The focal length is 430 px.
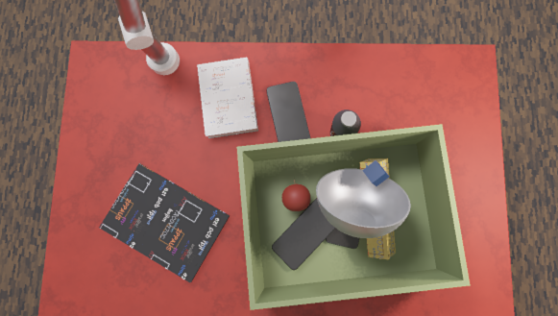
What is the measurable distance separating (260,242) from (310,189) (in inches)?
6.39

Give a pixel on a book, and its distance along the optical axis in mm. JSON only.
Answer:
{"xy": [164, 222], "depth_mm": 980}

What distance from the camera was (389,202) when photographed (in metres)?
0.85

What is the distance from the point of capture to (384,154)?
97.4 centimetres

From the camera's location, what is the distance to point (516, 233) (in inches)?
59.99

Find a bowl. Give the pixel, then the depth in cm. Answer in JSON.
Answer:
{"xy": [361, 204], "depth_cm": 87.2}

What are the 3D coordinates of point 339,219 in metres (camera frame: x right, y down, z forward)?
(0.105, 0.106, 0.740)

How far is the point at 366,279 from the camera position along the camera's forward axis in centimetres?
91.2

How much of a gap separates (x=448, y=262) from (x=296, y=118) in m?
0.45

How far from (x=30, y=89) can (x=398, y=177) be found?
1.49 metres

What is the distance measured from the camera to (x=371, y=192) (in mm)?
874

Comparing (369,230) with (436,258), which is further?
(436,258)

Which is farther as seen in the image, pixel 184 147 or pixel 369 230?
pixel 184 147

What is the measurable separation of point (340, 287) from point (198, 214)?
1.158 ft

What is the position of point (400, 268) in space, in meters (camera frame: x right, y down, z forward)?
(0.267, 0.243, 0.940)

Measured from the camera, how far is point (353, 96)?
1000mm

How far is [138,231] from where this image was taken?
3.218ft

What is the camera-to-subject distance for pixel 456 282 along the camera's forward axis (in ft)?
2.52
